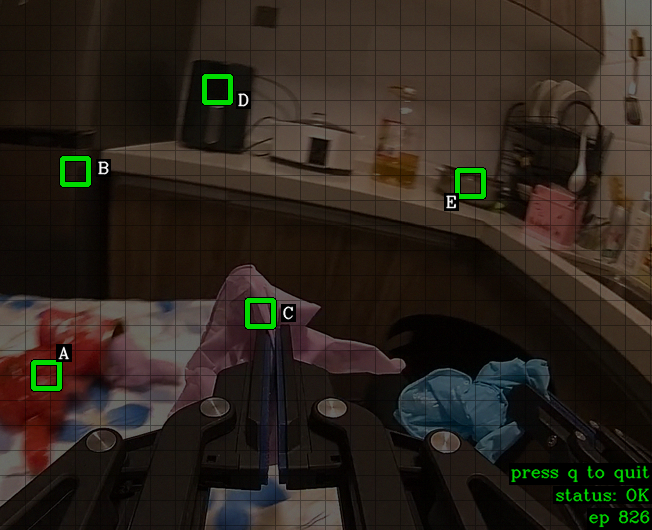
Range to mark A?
21.1cm
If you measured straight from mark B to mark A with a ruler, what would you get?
63.0cm
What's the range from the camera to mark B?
64.9cm
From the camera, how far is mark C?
12.0cm
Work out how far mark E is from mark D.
89.2cm
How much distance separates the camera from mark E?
116.1cm
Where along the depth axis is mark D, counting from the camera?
100.8cm
